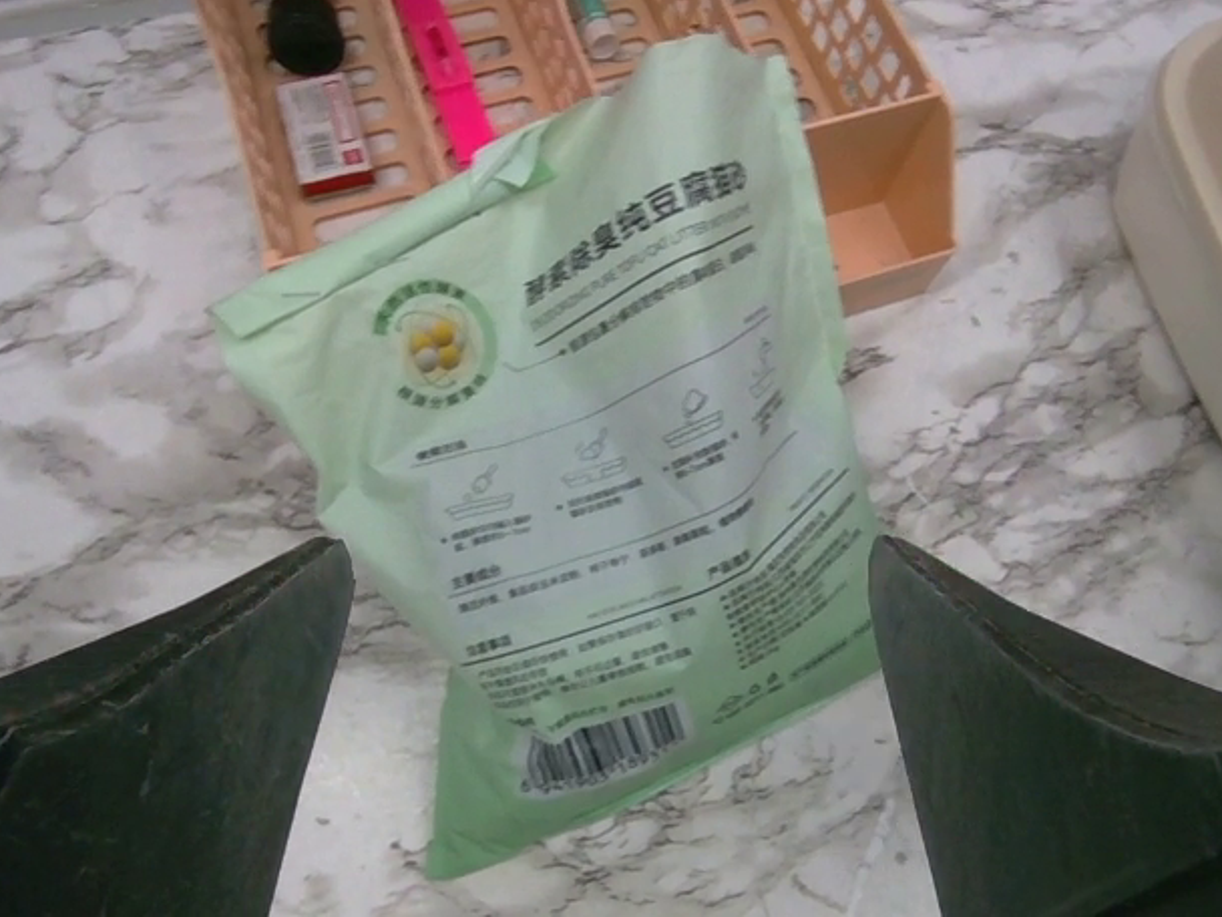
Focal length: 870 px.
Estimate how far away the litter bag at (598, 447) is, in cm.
33.8
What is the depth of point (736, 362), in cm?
31.2
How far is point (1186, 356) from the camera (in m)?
0.468
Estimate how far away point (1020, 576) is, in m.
0.435
